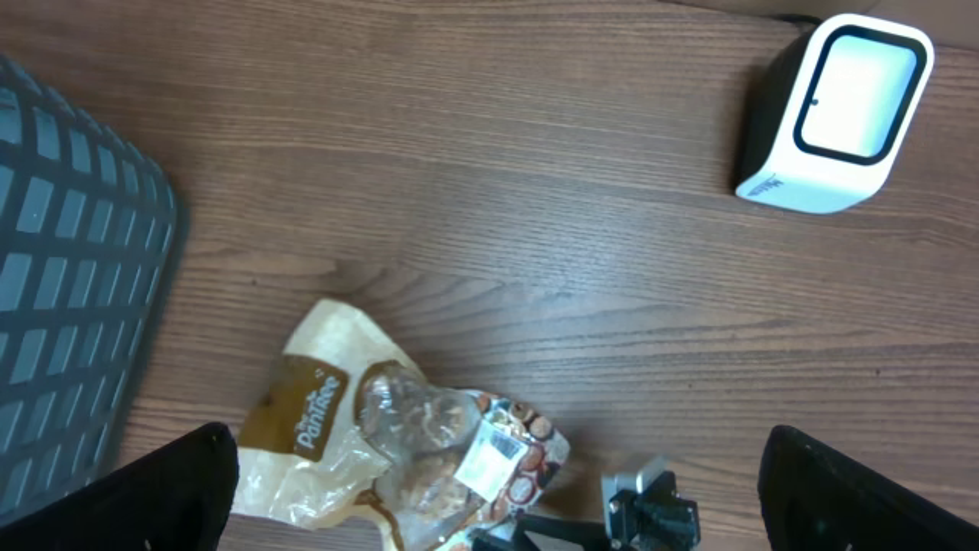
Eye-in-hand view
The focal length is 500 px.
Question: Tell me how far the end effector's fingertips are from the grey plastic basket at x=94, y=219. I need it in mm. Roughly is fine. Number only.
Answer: 287

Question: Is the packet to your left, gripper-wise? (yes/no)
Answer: Yes.

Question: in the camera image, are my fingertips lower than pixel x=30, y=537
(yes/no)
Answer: No.

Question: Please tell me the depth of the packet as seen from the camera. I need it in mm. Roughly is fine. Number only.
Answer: 362

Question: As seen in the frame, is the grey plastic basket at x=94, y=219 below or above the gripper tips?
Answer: Above.

